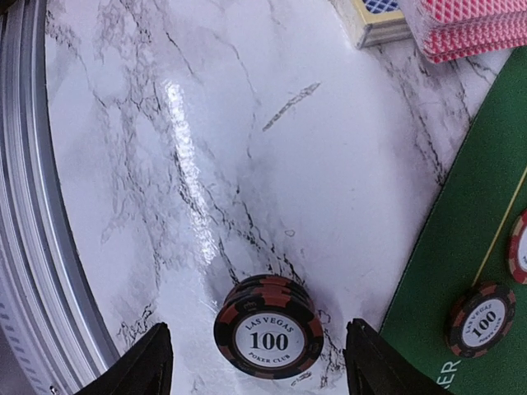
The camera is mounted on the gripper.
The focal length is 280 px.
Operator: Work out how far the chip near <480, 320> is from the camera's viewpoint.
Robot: about 3.6 in
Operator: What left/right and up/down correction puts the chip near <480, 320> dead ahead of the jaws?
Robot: right by 4.0 in and down by 0.2 in
